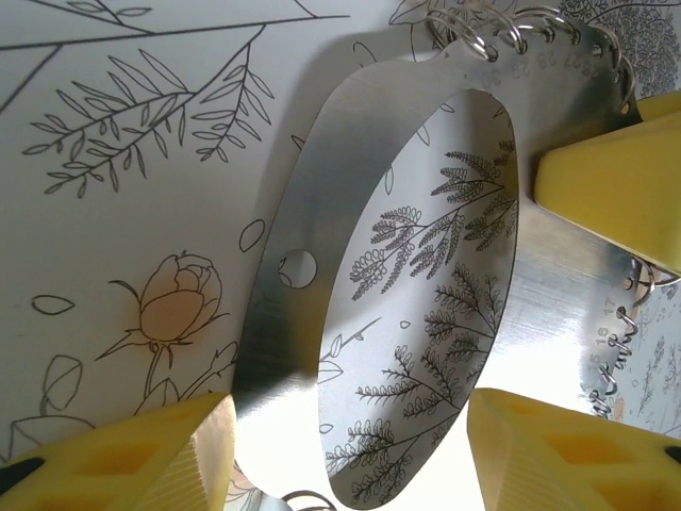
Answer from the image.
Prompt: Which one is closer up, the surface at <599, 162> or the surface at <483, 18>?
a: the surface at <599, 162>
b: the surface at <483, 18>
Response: a

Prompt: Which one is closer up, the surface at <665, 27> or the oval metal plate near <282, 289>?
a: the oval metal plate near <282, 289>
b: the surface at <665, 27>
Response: a

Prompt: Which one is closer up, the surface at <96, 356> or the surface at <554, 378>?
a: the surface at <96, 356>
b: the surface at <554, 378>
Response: a

